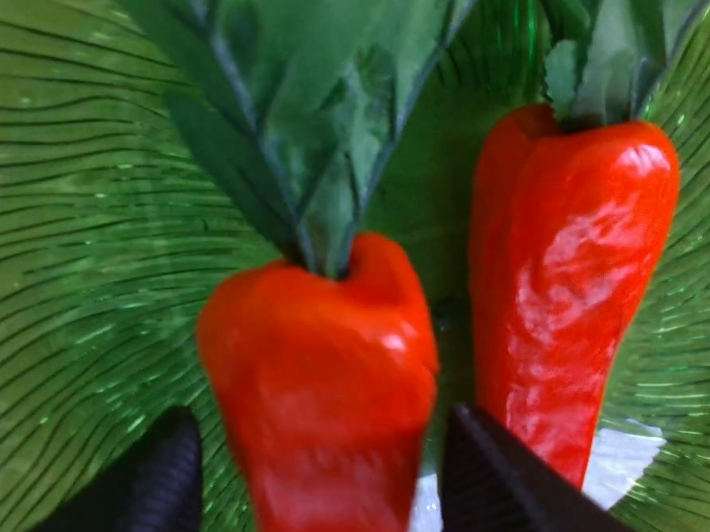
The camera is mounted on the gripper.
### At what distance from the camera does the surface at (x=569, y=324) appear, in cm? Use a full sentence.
The surface at (x=569, y=324) has a depth from the camera of 14.9 centimeters.

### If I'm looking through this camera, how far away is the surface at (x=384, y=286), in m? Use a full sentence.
The surface at (x=384, y=286) appears at a camera distance of 0.110 meters.

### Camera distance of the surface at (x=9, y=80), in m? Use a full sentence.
The surface at (x=9, y=80) is at a depth of 0.121 meters.

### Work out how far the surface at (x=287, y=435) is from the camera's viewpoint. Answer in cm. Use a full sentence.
The estimated depth of the surface at (x=287, y=435) from the camera is 10.5 centimeters.

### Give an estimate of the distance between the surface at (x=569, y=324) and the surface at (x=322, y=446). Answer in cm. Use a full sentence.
The distance from the surface at (x=569, y=324) to the surface at (x=322, y=446) is 6.6 centimeters.

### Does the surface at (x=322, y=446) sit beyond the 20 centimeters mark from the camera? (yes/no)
no

